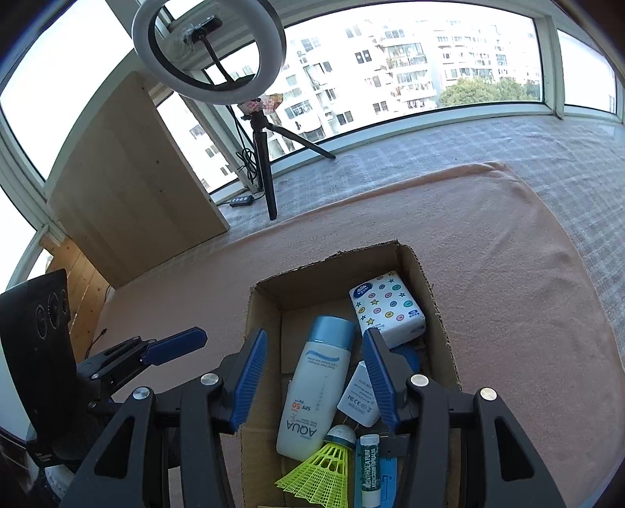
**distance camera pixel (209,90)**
28.8 centimetres

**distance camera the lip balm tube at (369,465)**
14.1 centimetres

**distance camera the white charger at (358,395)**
17.1 centimetres

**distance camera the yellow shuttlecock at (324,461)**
14.8 centimetres

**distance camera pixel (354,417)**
16.7 centimetres

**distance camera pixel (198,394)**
6.5 centimetres

